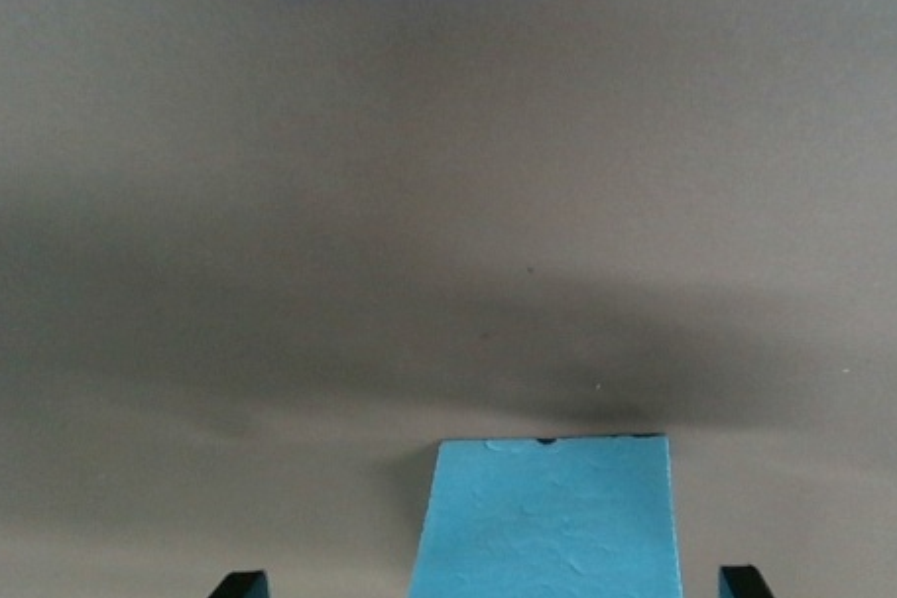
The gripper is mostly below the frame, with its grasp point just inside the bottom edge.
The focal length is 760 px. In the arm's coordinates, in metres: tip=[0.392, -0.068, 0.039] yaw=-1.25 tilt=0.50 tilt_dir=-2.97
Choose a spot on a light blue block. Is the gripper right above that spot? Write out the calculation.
Light blue block: at (547, 595)
Going straight down, the gripper lands at: (519, 423)
Error right in the image ≈ 0.010 m
Error up in the image ≈ -0.009 m
Image right, in the arm's axes = (cos(yaw), sin(yaw)) = (cos(-1.25), sin(-1.25)) = (0.315, -0.949)
Image up, in the arm's axes = (-sin(yaw), cos(yaw)) = (0.949, 0.315)
Move = error right * image right + error up * image up = 0.010 * (0.315, -0.949) + (-0.009) * (0.949, 0.315) = (-0.005, -0.012) m
Goal = tip + move = (0.392, -0.068) + (-0.005, -0.012) = (0.387, -0.080) m
Distance to move = sqrt((-0.005)^2 + (-0.012)^2) = 0.013 m
Lined up (within 0.02 m)? 0.013 < 0.02, so yes
